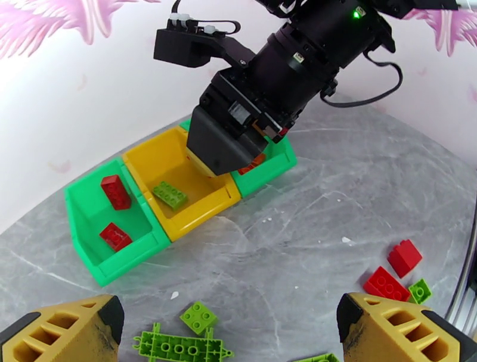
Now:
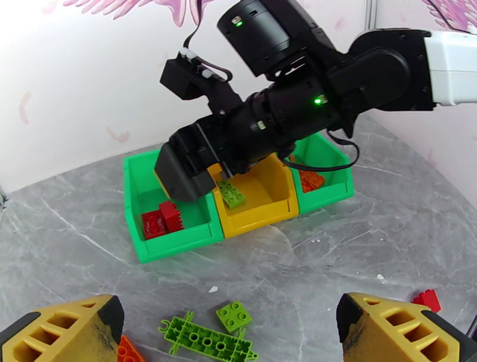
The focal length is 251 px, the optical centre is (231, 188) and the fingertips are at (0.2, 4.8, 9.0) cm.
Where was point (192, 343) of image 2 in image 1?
[166, 353]
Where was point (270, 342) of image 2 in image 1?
[243, 334]
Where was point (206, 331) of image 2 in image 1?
[176, 339]
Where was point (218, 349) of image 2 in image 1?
[191, 353]
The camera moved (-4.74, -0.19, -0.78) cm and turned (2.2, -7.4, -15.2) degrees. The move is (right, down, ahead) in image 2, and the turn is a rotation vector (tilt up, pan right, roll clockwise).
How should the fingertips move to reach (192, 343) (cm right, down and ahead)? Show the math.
Same point in image 1: (166, 353)
Lens distortion: too large to triangulate
Depth by eye ≈ 24.4 cm
Right of the camera ≈ -4.5 cm
Down from the camera ≈ 17.8 cm
From the fingertips = (right, down, depth) - fingertips = (-4.5, 17.8, 24.4) - (0.2, 4.8, 9.0) = (-4.7, 13.0, 15.4) cm
Is that point where the fingertips would close? no
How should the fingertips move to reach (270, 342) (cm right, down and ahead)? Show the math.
Same point in image 1: (243, 334)
Lens distortion: too large to triangulate
Depth by eye ≈ 25.6 cm
Right of the camera ≈ 4.8 cm
Down from the camera ≈ 18.5 cm
From the fingertips = (right, down, depth) - fingertips = (4.8, 18.5, 25.6) - (0.2, 4.8, 9.0) = (4.6, 13.7, 16.6) cm
Is that point where the fingertips would close? no
